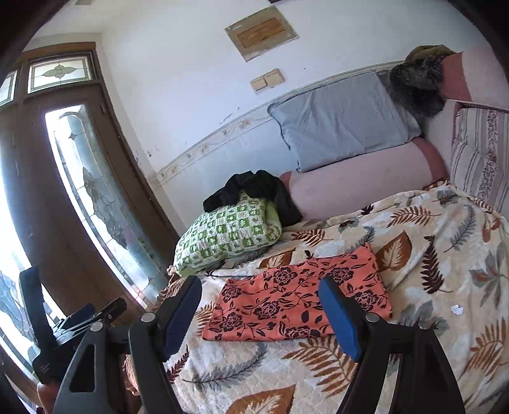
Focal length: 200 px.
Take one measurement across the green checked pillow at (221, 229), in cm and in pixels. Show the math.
True span ≈ 22.4 cm
Endpoints: (214, 210), (232, 257)
Apparent span = √((232 - 214)² + (257 - 210)²) = 50 px
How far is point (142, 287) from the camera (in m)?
1.038
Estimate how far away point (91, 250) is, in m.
0.784
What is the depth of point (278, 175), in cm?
106.3
